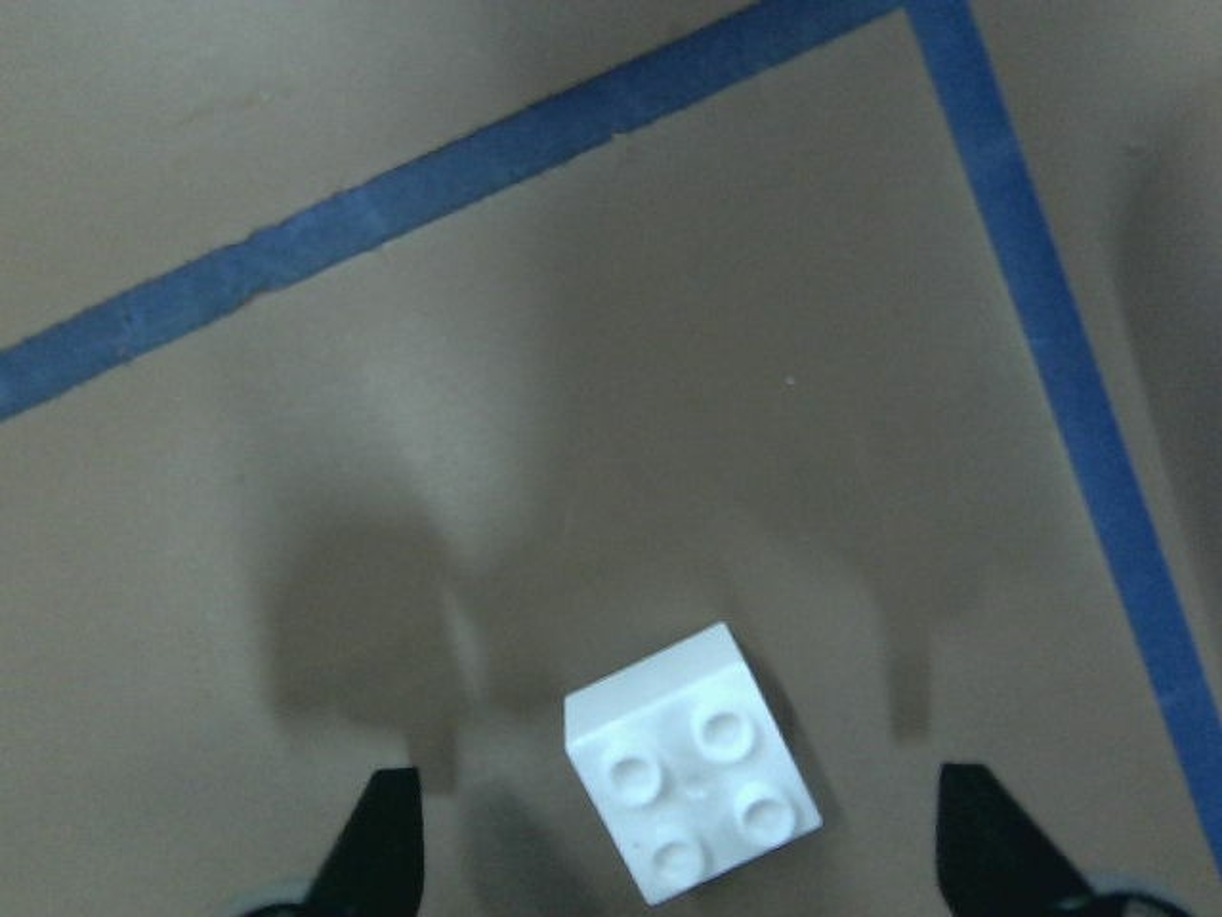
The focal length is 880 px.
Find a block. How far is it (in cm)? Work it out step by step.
Position in the image: (676, 749)
Edge pixels: (635, 663), (733, 865)
Apparent size = sqrt((733 - 635)^2 + (865 - 663)^2) = 225 px
Physical size: about 3.7 cm
Distance from the camera = focal length * physical size / apparent size = 880 * 3.7 / 225 = 14.5 cm
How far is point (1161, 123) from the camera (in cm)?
15.2
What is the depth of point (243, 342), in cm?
15.1
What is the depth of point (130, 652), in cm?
15.8
